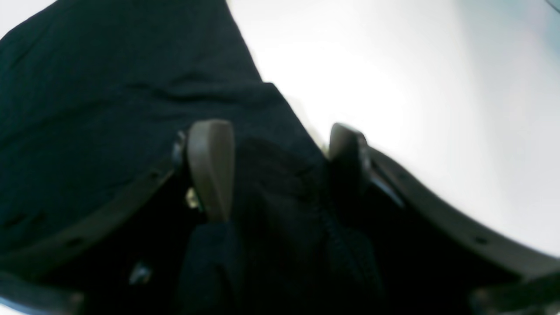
1. i need the depth for point (556, 111)
a: 11.7cm
b: 16.8cm
a
2. i need the depth for point (471, 151)
a: 20.9cm
b: 11.9cm
b
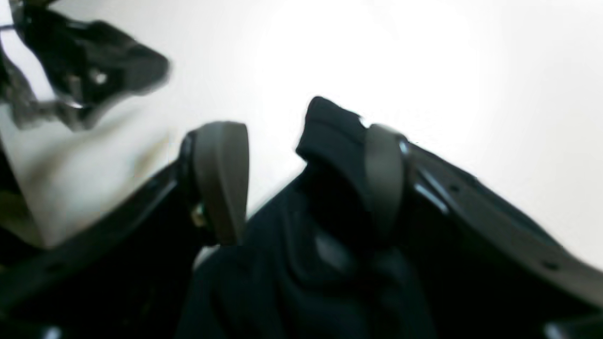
3. i need the depth for point (189, 100)
a: 35.3cm
b: 58.4cm
a
4. i need the depth for point (263, 76)
a: 8.1cm
b: 35.7cm
c: 13.3cm
d: 21.8cm
b
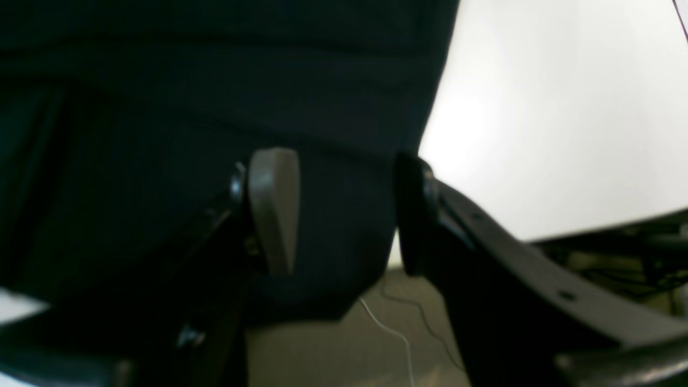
5. i need the depth for point (440, 371)
a: 382.1cm
b: 151.7cm
c: 240.7cm
d: 95.5cm
d
6. i need the depth for point (403, 288)
a: 94.5cm
b: 54.8cm
a
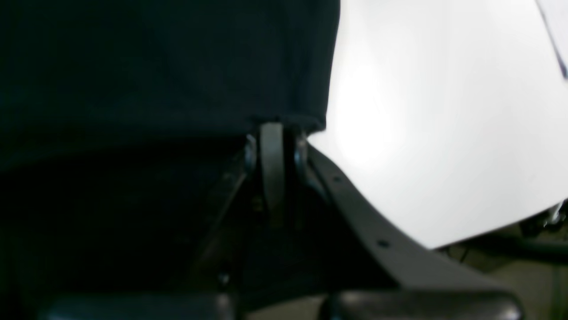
7. i need the depth for point (335, 124)
a: 34.2cm
b: 18.4cm
b
8. i need the depth for point (504, 93)
a: 90.5cm
b: 46.0cm
c: 23.4cm
c
